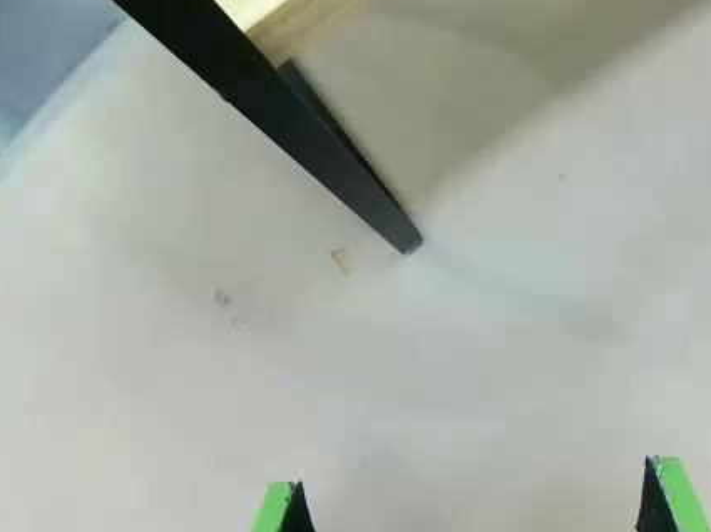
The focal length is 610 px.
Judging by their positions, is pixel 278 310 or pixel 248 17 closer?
pixel 248 17

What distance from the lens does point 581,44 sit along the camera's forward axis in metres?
0.250

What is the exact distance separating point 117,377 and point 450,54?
22.6 cm

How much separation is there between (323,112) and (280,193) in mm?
43

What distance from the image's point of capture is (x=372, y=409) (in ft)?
0.814

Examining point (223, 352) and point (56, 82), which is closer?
point (223, 352)

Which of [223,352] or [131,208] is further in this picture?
[131,208]

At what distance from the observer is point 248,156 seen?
0.290 meters

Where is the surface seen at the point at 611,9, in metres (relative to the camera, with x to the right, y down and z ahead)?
(0.116, -0.122, 0.249)

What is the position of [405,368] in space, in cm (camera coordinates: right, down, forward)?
(2.0, 4.2, 24.7)

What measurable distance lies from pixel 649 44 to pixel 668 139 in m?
0.048

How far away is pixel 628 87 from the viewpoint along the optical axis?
9.43 inches

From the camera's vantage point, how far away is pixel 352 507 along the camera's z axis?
9.57 inches

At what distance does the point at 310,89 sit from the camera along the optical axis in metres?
0.284

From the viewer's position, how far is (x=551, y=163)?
244 millimetres

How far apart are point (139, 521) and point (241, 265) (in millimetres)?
138

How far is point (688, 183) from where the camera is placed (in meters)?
0.224

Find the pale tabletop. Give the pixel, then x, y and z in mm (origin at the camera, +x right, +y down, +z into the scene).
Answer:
(559,313), at (81, 19, 232)
